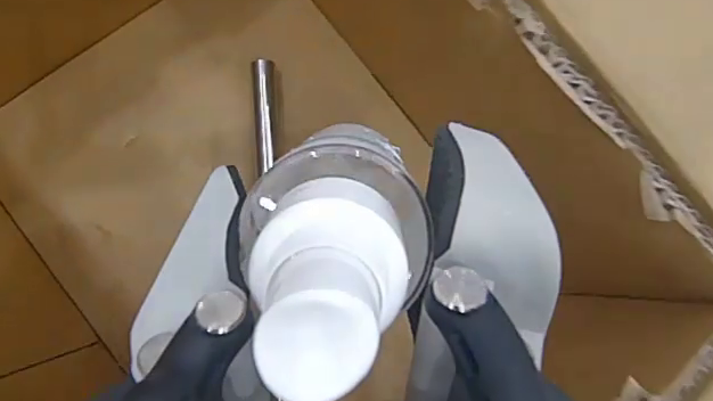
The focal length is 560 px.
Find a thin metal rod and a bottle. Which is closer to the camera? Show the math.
Thin metal rod: at (264, 78), depth: about 32.5 cm
Bottle: at (335, 232), depth: about 8.4 cm
Comparison: 8.4 < 32.5
Closer to the camera: bottle
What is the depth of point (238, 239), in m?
0.103
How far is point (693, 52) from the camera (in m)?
0.194
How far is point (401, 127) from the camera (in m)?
0.339
